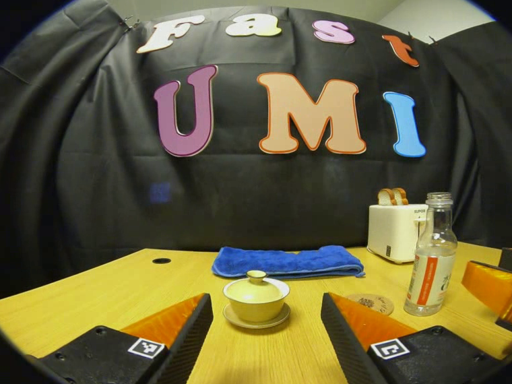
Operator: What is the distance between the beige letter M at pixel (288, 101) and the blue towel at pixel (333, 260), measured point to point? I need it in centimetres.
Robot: 51.1
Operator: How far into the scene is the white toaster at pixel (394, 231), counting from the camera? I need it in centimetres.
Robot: 45.4
